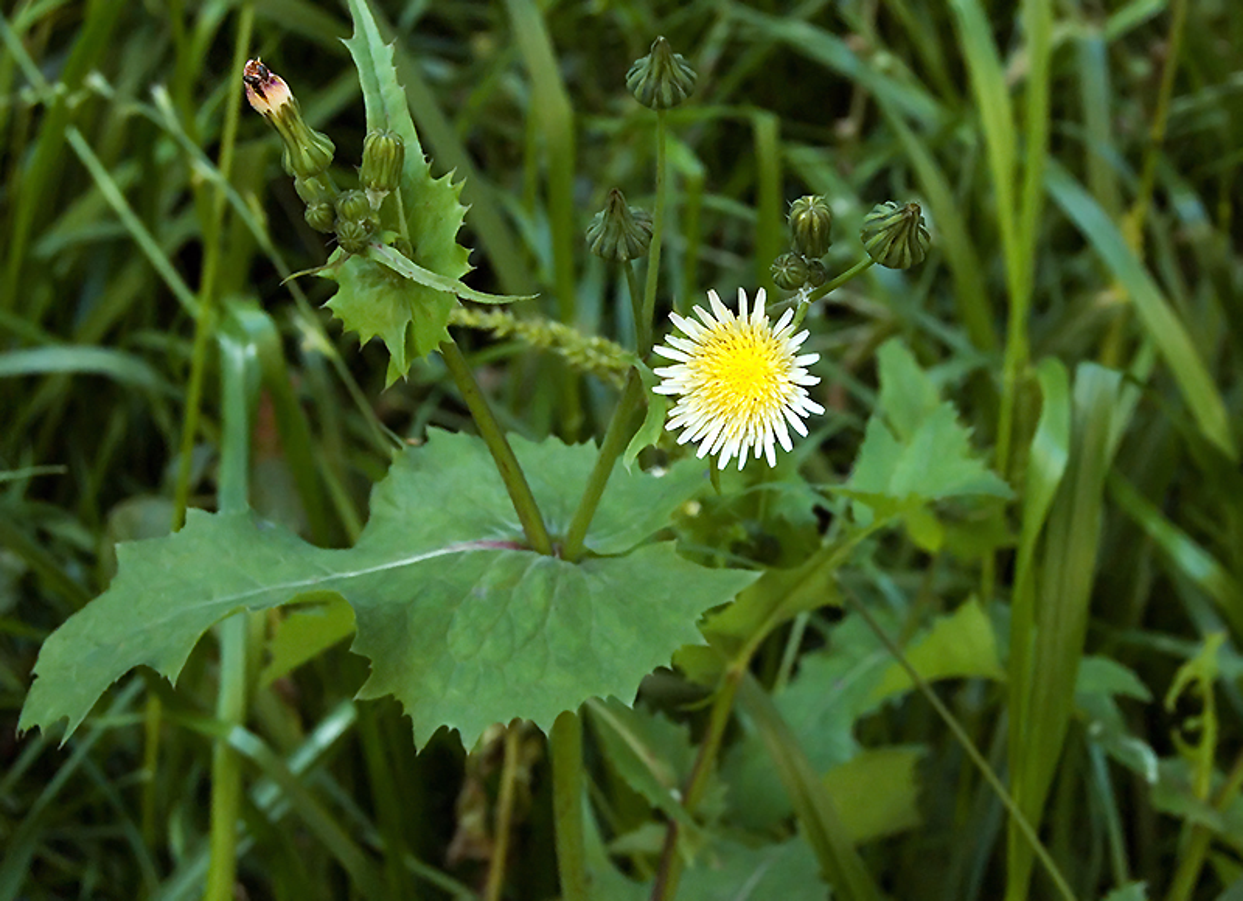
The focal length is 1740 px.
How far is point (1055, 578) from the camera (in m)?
0.311
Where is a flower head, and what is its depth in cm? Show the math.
Location: (737, 381)
Edge pixels: (709, 292), (769, 465)
Apparent size = √((769 - 709)² + (465 - 292)²) = 183 px
True size ≈ 2.5 cm
Depth = focal length × true size / apparent size = 1740 × 2.5 / 183 = 23.8 cm
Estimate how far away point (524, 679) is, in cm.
23.5
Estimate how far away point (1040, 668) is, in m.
0.301
